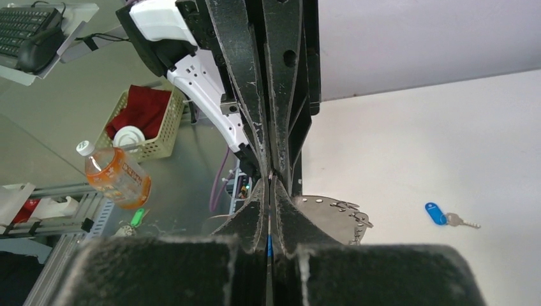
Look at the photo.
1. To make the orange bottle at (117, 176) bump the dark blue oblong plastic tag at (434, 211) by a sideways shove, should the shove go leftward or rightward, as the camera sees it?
rightward
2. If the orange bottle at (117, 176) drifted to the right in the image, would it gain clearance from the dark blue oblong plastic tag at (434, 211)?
no
